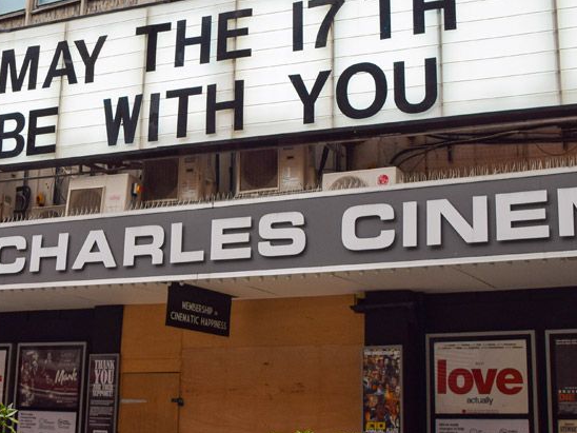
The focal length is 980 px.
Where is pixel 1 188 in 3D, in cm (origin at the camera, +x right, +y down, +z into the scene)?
(-468, -46, 1574)

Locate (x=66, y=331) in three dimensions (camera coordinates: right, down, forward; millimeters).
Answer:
(-3558, 1843, 15562)

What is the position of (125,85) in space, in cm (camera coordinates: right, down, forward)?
(-230, -184, 1368)

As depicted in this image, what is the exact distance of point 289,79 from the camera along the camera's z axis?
12.6m

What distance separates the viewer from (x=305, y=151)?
13.0 m

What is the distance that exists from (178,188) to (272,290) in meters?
2.21

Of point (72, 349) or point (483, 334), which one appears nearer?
point (483, 334)

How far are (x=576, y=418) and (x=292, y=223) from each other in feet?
13.4

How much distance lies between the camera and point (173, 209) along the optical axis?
40.2ft

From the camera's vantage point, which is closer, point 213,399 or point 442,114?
point 442,114

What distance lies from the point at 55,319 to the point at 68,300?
3.99 ft

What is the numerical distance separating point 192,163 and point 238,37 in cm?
198

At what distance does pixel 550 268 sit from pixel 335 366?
3568 millimetres

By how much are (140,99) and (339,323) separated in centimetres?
413

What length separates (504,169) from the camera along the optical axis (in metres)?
12.5

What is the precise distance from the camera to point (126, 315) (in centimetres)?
1497

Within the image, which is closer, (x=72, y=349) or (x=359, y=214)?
(x=359, y=214)

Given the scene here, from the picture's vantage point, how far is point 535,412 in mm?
11928

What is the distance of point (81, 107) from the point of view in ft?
45.8

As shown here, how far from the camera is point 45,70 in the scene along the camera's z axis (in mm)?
14415

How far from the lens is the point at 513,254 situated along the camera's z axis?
10249mm
